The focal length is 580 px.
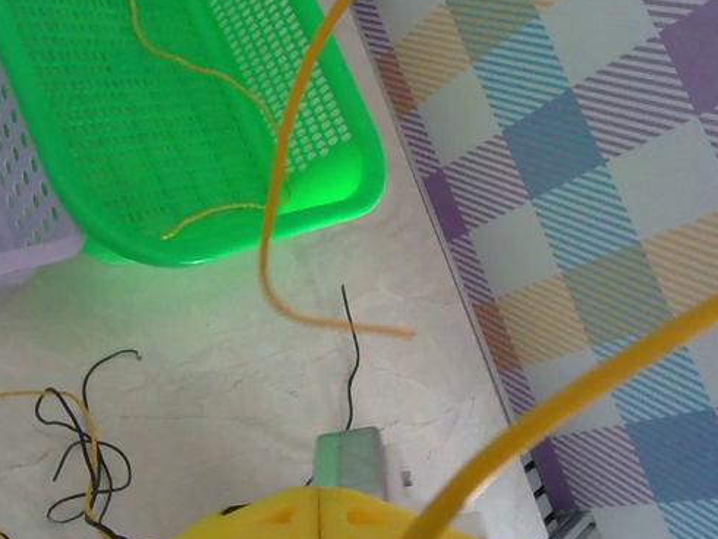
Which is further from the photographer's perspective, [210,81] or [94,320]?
[210,81]

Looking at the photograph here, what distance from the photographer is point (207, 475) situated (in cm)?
37.0

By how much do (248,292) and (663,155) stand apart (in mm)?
418

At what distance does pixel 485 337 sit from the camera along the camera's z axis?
0.726 metres

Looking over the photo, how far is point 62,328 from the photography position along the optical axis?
341mm

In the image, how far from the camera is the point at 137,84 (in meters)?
0.441

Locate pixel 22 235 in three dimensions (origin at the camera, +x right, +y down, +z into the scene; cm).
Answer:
(-19.8, -2.1, 32.4)

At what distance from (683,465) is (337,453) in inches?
21.24

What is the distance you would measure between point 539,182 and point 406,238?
17.0 centimetres

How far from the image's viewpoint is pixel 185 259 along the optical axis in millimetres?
309

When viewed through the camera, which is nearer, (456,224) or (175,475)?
(175,475)

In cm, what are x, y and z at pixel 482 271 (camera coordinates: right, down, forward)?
(15.0, 0.4, 71.7)

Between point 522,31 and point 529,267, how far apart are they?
0.258 metres

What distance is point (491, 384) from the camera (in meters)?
0.622

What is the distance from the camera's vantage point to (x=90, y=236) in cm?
28.5

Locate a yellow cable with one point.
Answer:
(559, 403)

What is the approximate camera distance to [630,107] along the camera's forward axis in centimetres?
59.0

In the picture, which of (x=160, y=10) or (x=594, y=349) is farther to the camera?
(x=594, y=349)
